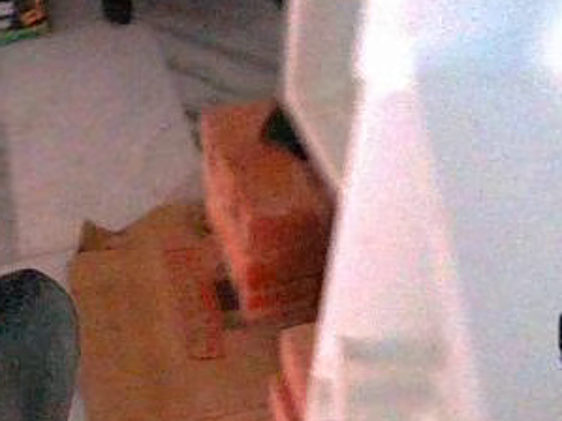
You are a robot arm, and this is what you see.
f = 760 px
Q: Between the spot at pixel (455, 138) and the spot at pixel (89, 288), which is at greater depth? Return JSON.
A: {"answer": "spot at pixel (89, 288)"}
Q: Depth-wise, which is further back, the spot at pixel (117, 397) or the spot at pixel (0, 203)? Return JSON.
A: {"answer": "spot at pixel (0, 203)"}
Q: What's the distance to the spot at pixel (271, 290) from the camera position? In metres, please. Roughly is fine. Return JSON.
A: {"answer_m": 0.92}
Q: What's the distance to the spot at pixel (228, 356) from the camera position? In metres, please. Roughly is fine. Return JSON.
A: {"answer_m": 0.92}
Q: At what distance from the camera does the spot at pixel (217, 305) appear? In metres, please. Roughly is fine. Return JSON.
A: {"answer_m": 0.97}
